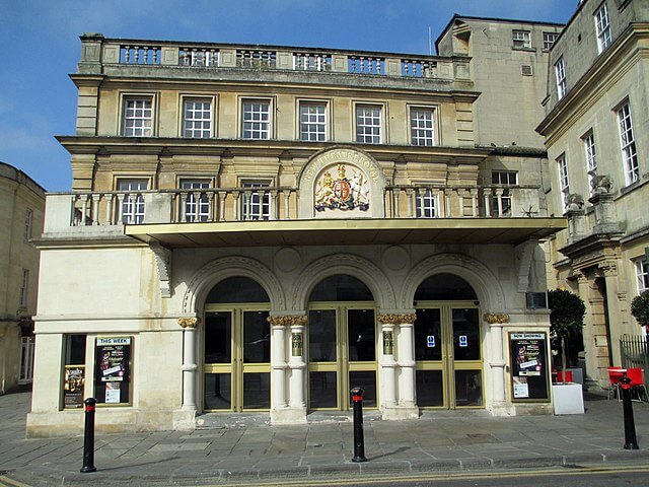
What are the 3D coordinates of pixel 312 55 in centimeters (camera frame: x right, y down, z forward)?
(-45, -720, 2053)

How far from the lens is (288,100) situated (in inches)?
784

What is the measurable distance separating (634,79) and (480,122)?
12.3m

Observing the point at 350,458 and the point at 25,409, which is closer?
the point at 350,458

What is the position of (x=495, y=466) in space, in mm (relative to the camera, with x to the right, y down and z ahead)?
(2574, 3353, 8078)

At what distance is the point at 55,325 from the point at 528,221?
1041cm

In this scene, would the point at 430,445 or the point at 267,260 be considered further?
the point at 267,260

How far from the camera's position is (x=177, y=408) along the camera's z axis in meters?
11.7

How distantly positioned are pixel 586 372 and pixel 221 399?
564 inches

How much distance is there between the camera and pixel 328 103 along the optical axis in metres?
20.2

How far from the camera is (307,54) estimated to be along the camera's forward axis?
20.5m

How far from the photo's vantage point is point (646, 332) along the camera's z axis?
49.5ft

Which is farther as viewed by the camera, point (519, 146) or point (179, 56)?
point (519, 146)

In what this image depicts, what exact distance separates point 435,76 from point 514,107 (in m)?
10.4

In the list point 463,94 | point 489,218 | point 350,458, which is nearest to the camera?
point 350,458

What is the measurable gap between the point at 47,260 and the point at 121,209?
2014 millimetres

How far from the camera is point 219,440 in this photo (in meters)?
10.4

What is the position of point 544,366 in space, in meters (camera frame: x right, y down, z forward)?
(4.97, 2.79, 12.15)

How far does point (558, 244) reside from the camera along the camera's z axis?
74.5 feet

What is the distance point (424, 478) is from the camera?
763cm

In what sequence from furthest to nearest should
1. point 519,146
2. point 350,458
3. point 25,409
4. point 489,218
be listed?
point 519,146 > point 25,409 > point 489,218 > point 350,458

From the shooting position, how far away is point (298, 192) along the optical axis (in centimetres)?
1187

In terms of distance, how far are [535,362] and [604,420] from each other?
1.81 meters
